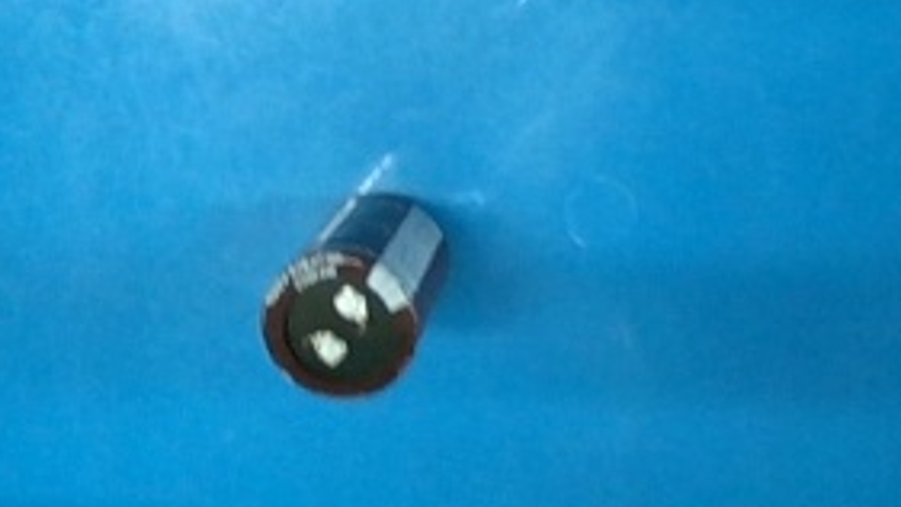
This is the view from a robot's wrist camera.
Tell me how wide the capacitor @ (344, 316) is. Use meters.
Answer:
The capacitor @ (344, 316): about 0.027 m.
